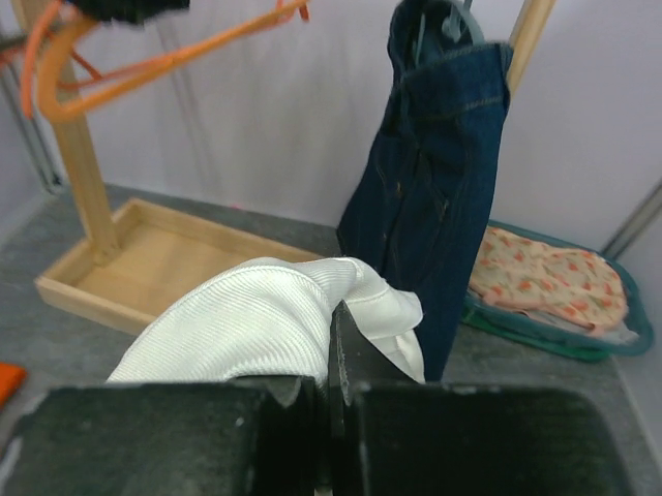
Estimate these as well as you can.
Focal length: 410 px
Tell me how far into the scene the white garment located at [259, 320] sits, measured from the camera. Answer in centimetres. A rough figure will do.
10 centimeters
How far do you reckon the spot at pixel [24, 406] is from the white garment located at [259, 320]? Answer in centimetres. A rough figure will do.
61 centimeters
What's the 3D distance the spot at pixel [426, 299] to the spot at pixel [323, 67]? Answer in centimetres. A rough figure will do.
49 centimeters
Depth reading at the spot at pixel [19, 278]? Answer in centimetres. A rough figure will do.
67 centimeters
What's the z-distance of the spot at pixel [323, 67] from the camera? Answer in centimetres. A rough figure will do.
68 centimeters
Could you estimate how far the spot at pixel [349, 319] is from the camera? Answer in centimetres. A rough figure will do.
12 centimeters
